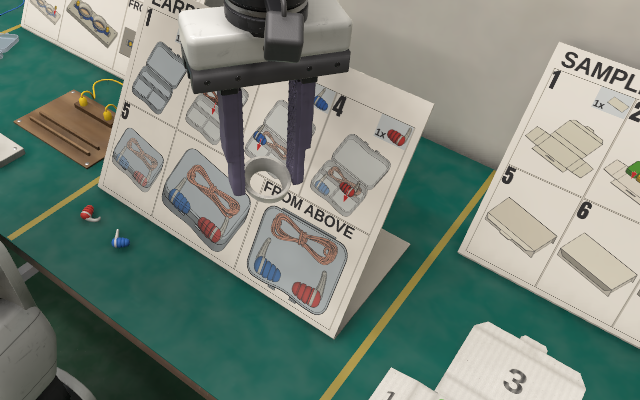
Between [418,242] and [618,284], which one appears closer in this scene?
[618,284]

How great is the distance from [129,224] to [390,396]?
0.423m

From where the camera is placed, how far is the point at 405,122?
0.625 metres

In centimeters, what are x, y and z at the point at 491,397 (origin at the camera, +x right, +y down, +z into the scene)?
(19.5, 22.4, 66.3)

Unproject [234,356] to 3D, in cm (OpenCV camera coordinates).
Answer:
(-10.0, 18.3, 68.2)

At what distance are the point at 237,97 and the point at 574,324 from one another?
20.93 inches

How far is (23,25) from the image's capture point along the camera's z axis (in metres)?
1.154

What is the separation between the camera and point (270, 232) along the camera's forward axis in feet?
2.375

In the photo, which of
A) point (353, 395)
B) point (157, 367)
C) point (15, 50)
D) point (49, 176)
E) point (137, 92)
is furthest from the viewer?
point (157, 367)

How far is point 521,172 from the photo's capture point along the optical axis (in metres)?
0.758

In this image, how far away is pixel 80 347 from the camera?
1.502 m

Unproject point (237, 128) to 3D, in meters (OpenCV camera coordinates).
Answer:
(-0.070, -0.061, 0.499)

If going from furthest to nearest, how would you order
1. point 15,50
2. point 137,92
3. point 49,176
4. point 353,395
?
point 15,50 > point 49,176 > point 137,92 > point 353,395

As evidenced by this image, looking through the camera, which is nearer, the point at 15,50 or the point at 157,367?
the point at 15,50

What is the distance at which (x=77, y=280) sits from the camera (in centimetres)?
74.3

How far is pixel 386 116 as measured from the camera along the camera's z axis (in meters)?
0.634

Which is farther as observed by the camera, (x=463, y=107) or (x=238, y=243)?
(x=463, y=107)

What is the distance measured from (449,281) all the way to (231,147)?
0.398 m

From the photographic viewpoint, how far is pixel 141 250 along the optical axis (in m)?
0.784

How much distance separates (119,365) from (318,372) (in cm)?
97.0

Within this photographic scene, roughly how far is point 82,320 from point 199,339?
100.5 cm

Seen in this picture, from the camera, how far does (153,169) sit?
0.801 m

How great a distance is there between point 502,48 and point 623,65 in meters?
0.184
